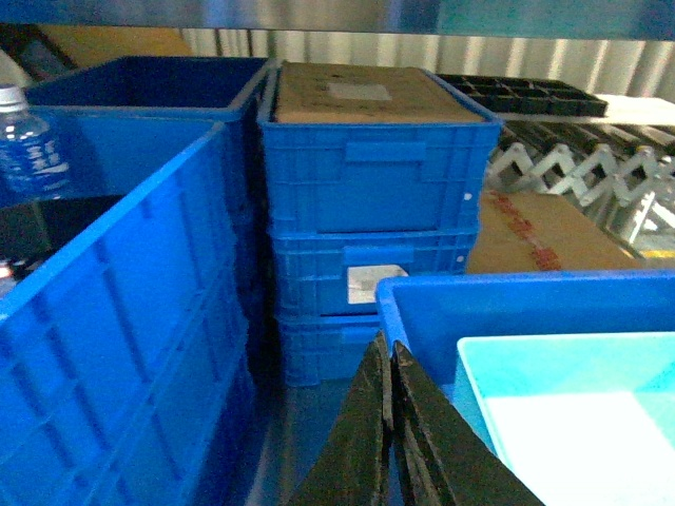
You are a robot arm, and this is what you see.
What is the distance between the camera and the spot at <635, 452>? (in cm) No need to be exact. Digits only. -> 49
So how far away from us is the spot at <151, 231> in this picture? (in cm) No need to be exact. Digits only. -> 36
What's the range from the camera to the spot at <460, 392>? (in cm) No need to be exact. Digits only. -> 48
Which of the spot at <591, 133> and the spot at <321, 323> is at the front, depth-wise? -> spot at <321, 323>
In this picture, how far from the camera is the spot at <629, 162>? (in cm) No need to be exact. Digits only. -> 108
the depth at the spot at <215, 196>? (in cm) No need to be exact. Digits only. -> 52
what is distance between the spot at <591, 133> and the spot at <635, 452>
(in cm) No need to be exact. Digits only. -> 90
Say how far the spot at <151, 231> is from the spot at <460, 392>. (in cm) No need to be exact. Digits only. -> 36
